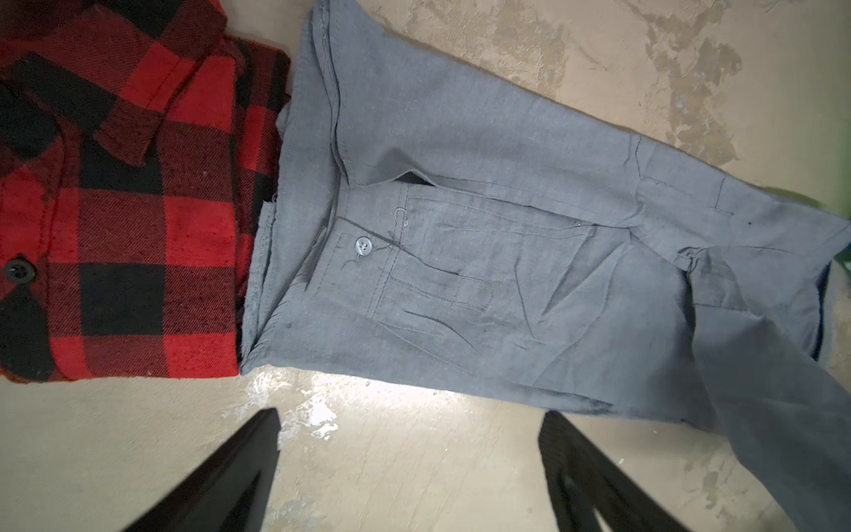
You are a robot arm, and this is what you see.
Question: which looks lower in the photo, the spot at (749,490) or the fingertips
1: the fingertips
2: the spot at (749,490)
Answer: 2: the spot at (749,490)

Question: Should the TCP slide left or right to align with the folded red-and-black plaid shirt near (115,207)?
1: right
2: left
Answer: 2: left

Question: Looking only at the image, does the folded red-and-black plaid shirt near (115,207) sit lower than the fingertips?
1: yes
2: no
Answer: 2: no

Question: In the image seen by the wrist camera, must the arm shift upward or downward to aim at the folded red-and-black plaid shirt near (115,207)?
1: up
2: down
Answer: 1: up

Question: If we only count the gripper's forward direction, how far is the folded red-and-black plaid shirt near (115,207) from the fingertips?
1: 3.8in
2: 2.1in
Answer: 1: 3.8in

